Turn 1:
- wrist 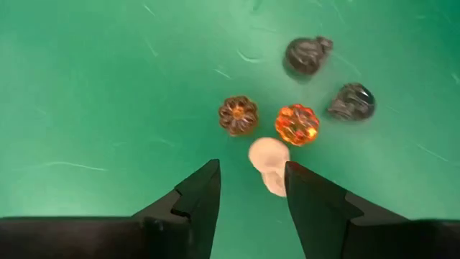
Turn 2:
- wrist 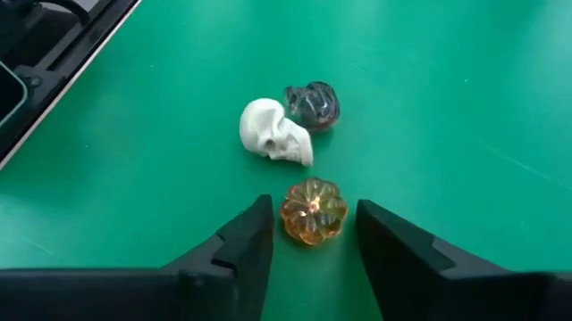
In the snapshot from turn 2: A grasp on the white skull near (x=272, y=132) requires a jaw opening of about 2.8 cm.
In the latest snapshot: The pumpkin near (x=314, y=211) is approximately 2.4 cm in width.
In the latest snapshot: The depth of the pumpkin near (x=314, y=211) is 10.3 cm.
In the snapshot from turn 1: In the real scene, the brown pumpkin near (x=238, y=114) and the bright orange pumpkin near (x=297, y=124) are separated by 2.9 cm, point to point.
